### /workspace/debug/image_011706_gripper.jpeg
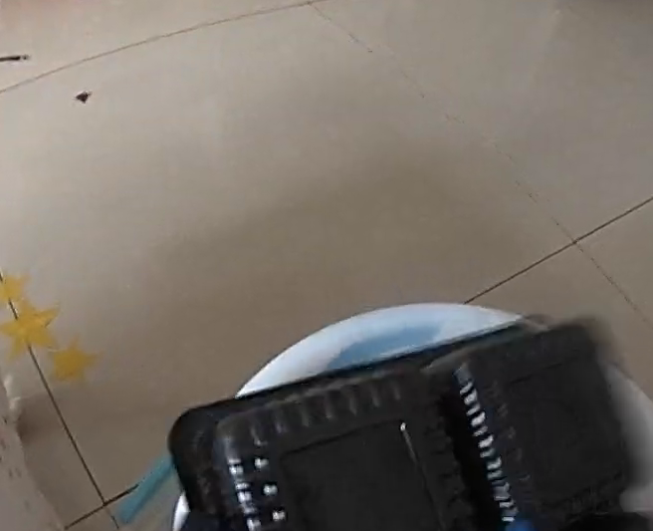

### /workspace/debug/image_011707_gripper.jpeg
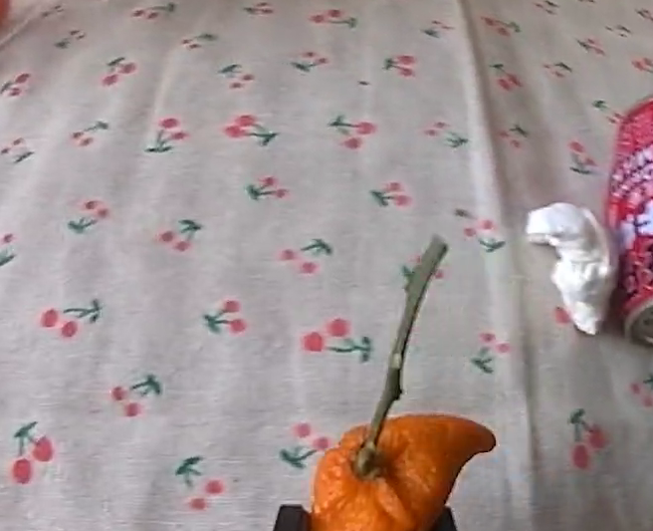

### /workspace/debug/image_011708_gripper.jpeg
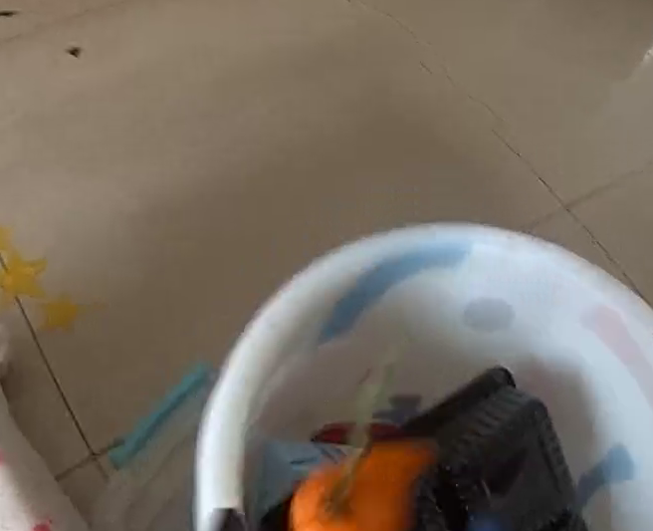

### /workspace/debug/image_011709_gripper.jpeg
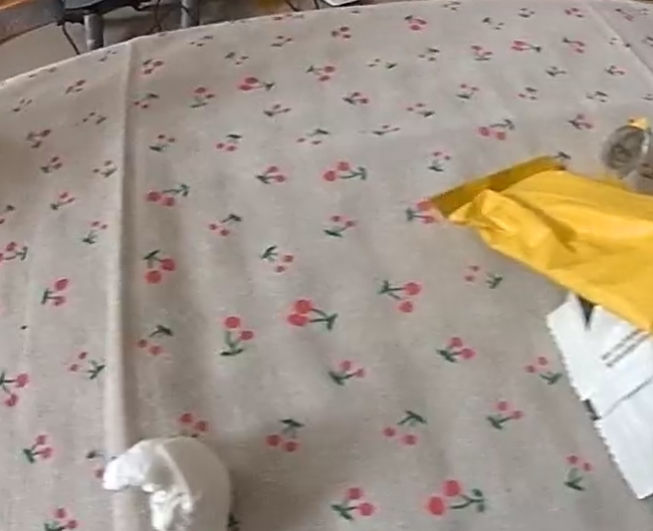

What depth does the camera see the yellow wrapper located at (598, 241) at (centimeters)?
19.4 centimeters
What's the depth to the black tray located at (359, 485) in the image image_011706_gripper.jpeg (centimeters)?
11.2 centimeters
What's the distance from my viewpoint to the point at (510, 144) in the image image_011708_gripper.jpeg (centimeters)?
77.5 centimeters
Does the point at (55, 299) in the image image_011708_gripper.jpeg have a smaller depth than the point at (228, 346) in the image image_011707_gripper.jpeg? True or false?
false
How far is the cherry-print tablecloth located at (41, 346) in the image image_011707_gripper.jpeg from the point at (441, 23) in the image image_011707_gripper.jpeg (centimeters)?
20.7 centimeters
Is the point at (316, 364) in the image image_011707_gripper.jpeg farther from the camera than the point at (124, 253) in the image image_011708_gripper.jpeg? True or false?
false
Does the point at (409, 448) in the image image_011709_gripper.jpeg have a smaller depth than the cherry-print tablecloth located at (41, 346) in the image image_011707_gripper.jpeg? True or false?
false
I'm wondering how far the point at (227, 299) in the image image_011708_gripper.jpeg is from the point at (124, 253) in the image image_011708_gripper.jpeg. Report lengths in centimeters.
11.0 centimeters
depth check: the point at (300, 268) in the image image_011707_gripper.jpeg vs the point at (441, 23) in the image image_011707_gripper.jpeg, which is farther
the point at (441, 23) in the image image_011707_gripper.jpeg
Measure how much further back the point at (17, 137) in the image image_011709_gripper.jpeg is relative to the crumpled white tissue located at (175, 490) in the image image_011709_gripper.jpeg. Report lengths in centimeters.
14.5 centimeters
